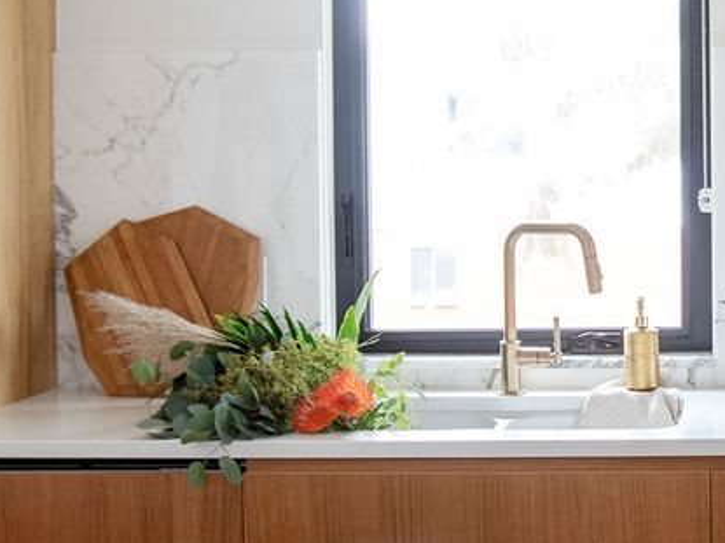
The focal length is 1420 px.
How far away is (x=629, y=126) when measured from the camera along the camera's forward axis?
2.98 m

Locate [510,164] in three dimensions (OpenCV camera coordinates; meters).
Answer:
(0.32, -0.23, 3.03)

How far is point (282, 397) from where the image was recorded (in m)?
2.53

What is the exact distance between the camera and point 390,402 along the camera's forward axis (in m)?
2.60

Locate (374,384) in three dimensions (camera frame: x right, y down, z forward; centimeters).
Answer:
(3, 22, 274)

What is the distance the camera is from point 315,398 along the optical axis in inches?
98.8

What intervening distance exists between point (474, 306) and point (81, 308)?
806 millimetres

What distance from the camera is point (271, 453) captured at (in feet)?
7.97

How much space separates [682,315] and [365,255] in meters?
0.69

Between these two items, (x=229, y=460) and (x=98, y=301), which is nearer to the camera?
(x=229, y=460)

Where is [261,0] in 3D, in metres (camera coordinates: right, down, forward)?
(-0.21, -0.57, 3.00)

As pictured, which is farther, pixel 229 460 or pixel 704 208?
pixel 704 208

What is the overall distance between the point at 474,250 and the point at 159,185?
0.67m

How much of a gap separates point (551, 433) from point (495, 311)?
27.2 inches

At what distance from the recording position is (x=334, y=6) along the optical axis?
3.05m

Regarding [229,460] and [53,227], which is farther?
[53,227]

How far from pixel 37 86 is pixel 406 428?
3.54 feet

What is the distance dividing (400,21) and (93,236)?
0.79 metres

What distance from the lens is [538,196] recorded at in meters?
3.02

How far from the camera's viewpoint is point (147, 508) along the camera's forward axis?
2462 mm

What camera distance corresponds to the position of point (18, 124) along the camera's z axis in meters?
2.93
